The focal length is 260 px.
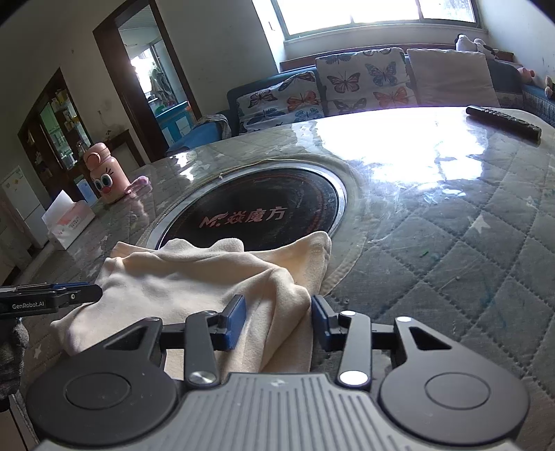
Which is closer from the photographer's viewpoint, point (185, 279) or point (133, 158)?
point (185, 279)

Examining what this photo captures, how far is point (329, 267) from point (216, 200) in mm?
219

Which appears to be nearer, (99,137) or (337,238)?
(337,238)

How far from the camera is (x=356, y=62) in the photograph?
52.03 inches

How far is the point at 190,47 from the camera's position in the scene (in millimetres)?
1631

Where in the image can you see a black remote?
(503,120)

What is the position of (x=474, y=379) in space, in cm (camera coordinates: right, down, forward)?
(5.0, 3.6, 4.4)

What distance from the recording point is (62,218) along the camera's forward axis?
0.45 m

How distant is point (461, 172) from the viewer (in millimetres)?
238

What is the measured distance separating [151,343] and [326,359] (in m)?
0.10

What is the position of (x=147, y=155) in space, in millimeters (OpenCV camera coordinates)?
(-1469, -953, 2530)

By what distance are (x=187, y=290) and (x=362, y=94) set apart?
167.7cm

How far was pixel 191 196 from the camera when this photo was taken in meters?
0.40

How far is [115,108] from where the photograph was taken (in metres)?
2.14

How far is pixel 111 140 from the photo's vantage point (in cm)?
217.7

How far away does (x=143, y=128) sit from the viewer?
235.1cm

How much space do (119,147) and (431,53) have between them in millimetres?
3107
